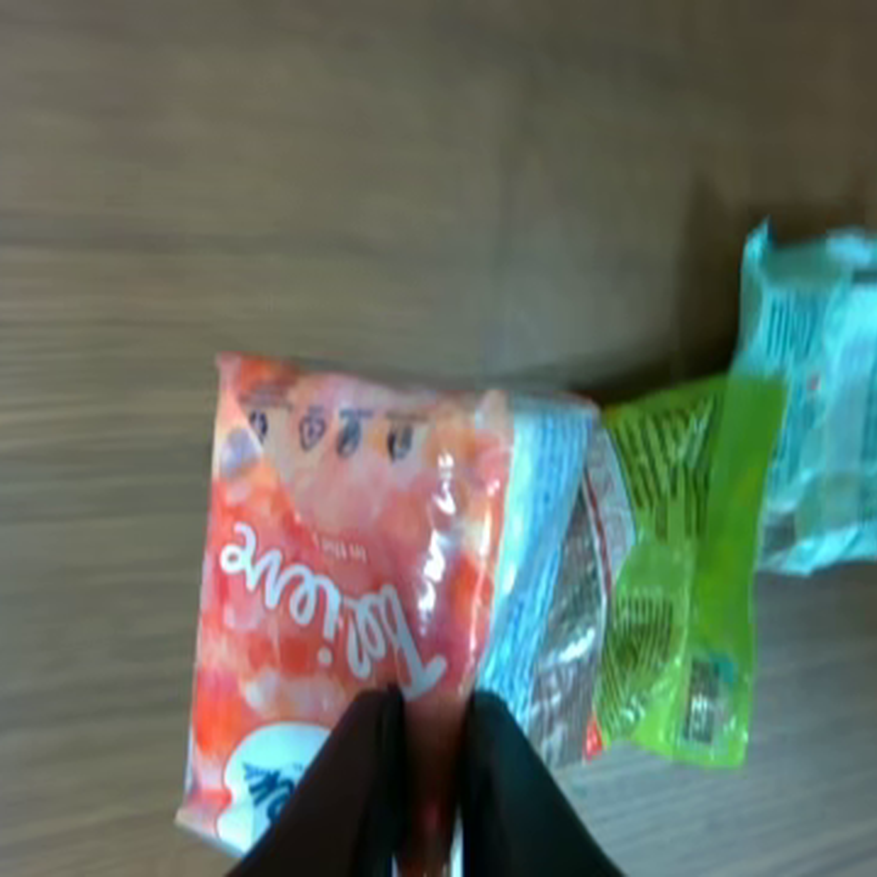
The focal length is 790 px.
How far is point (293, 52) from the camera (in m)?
0.203
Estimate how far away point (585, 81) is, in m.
0.234
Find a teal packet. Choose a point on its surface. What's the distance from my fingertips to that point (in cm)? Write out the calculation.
Where the fingertips would meet: pixel (426, 726), depth ~ 9.5 cm
Teal packet: pixel (834, 291), depth ~ 26.9 cm
Ahead = object depth - fingertip depth = 26.9 - 9.5 = 17.4 cm
Right of the fingertips ~ 13.9 cm
Down from the fingertips ~ -8.5 cm
Total distance = sqrt(ahead**2 + right**2 + down**2) = sqrt(17.4**2 + 13.9**2 + (-8.5)**2) = 23.8 cm
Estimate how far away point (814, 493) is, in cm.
28.6
